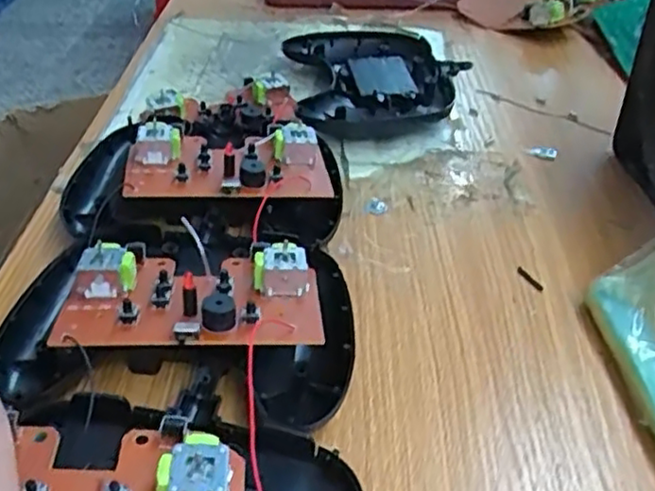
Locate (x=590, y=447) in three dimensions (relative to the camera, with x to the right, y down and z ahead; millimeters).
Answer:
(88, 67, 233)

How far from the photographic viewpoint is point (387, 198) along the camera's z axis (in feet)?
1.128

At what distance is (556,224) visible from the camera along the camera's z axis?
333 millimetres

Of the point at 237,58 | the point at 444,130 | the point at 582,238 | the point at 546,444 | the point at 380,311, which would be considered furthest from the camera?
the point at 237,58

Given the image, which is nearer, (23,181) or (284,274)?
(284,274)

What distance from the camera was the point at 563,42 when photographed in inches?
20.19

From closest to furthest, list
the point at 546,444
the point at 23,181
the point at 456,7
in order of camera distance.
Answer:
1. the point at 546,444
2. the point at 456,7
3. the point at 23,181

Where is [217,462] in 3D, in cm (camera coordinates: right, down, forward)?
(-3.1, 6.0, 18.8)

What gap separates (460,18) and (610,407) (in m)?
0.378

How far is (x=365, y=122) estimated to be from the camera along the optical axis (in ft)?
1.226

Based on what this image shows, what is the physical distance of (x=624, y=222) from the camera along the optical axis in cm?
33.6

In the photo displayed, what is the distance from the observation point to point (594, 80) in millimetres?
466

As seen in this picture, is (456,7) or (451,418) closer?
(451,418)

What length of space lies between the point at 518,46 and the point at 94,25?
6.989 feet

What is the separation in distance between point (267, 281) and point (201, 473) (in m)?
0.082

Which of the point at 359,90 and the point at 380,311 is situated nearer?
the point at 380,311

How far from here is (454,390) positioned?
0.250 m

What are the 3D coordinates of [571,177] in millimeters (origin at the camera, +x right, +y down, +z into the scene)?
(130, -37, 374)

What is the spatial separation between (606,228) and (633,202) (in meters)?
0.035

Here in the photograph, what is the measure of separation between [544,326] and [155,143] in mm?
187

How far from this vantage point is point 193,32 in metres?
0.490

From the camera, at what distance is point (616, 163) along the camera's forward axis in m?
0.377

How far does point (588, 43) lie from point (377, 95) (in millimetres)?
205
